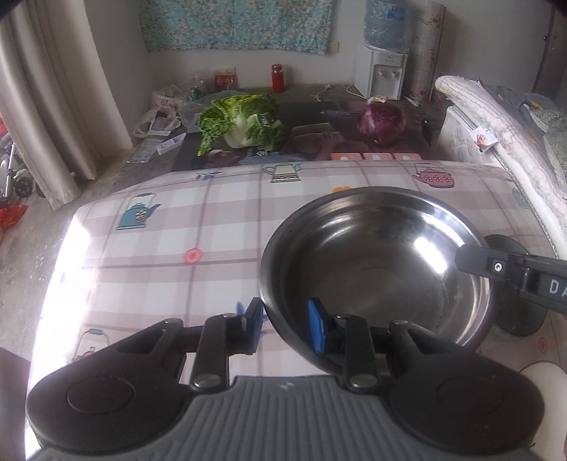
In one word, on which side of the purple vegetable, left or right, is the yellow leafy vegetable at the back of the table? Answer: Green
Answer this for the image: the purple onion at (x=381, y=119) closer to the camera than the steel bowl at (x=376, y=262)? Answer: no
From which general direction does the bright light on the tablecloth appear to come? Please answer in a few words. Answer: From the left side
Distance of the spot at (x=240, y=208) from the lens? Give it in cm. A rough figure will do. Use a full sentence. Answer: The distance between the lens and the spot at (x=240, y=208) is 32 cm.
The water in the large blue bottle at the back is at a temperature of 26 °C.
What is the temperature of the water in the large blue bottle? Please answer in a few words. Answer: 26 °C
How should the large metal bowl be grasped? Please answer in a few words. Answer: Firmly by its rim
which one is more distant the spot at (x=457, y=317) or the cabbage at (x=241, y=121)
Use a full sentence. Answer: When the spot at (x=457, y=317) and the cabbage at (x=241, y=121) are compared by camera distance, the farther is the cabbage at (x=241, y=121).
The purple onion at (x=381, y=119) from the cabbage at (x=241, y=121), distance? Give it in cm. A rough figure will do. Use a full sentence. Answer: distance from the purple onion at (x=381, y=119) to the cabbage at (x=241, y=121) is roughly 25 cm
